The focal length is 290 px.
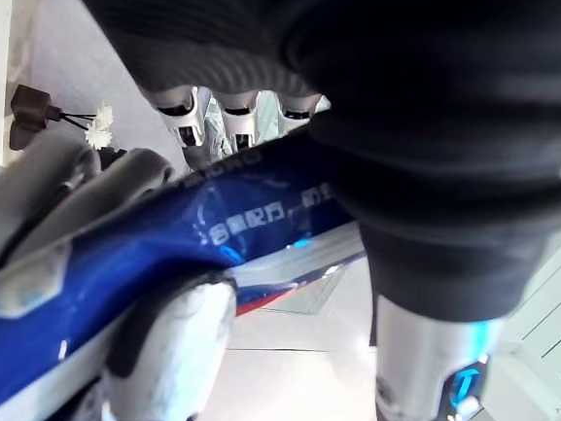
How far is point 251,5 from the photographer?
6.2 cm

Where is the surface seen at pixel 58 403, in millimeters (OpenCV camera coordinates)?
(-49, 43, 65)

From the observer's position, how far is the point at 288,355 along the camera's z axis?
108.1 cm

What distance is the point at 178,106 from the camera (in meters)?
0.13

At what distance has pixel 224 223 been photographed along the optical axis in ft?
0.23

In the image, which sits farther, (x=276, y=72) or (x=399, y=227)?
(x=276, y=72)

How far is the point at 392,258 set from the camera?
2.60 inches

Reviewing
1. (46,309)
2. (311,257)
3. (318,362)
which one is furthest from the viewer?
(318,362)

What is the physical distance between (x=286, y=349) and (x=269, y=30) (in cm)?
114.2

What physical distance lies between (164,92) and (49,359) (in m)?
0.09

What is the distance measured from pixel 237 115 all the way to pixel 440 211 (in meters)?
0.12

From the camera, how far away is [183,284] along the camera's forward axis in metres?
0.07

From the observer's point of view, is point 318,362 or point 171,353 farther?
point 318,362

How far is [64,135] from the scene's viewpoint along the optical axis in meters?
0.10

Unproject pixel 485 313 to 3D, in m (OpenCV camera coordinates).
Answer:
(0.045, 0.023, 0.064)

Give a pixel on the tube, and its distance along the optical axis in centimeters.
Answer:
[179, 231], 6.8 centimeters

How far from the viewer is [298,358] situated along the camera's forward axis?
1.11 m

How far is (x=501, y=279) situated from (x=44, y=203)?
0.382 ft
